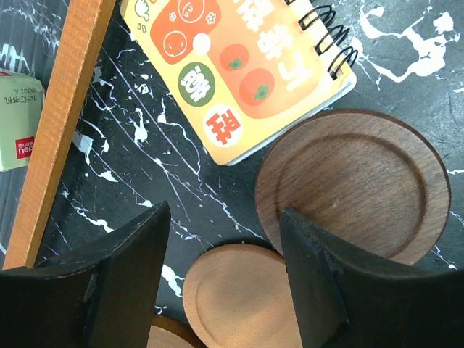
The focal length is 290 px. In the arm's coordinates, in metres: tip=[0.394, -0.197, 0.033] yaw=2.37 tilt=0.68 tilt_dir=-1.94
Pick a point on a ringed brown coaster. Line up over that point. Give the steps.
Ringed brown coaster: at (357, 170)
Where the gripper would land: (233, 200)
Gap right in the image ≈ 0.063 m
Gap up in the image ≈ 0.025 m
Image right, in the arm's axes = (cos(yaw), sin(yaw)) = (cos(2.37), sin(2.37)) = (-0.717, 0.697)
Image up, in the arm's axes = (-sin(yaw), cos(yaw)) = (-0.697, -0.717)
Move = gap right × image right + gap up × image up = 0.063 × (-0.717, 0.697) + 0.025 × (-0.697, -0.717) = (-0.063, 0.026) m
Goal = tip + move = (0.394, -0.197) + (-0.063, 0.026) = (0.331, -0.171) m
Length of the move = √((-0.063)² + 0.026²) = 0.068 m
Already lined up (within 0.02 m)? 0.068 ≥ 0.02, so no
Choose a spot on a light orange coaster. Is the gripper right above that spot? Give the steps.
Light orange coaster: at (168, 333)
Where the gripper would land: (233, 200)
Gap right in the image ≈ -0.043 m
Gap up in the image ≈ -0.099 m
Image right, in the arm's axes = (cos(yaw), sin(yaw)) = (cos(2.37), sin(2.37)) = (-0.717, 0.697)
Image up, in the arm's axes = (-sin(yaw), cos(yaw)) = (-0.697, -0.717)
Move = gap right × image right + gap up × image up = -0.043 × (-0.717, 0.697) + (-0.099) × (-0.697, -0.717) = (0.100, 0.041) m
Goal = tip + move = (0.394, -0.197) + (0.100, 0.041) = (0.494, -0.156) m
Length of the move = √(0.100² + 0.041²) = 0.108 m
Lined up (within 0.02 m)? 0.108 ≥ 0.02, so no
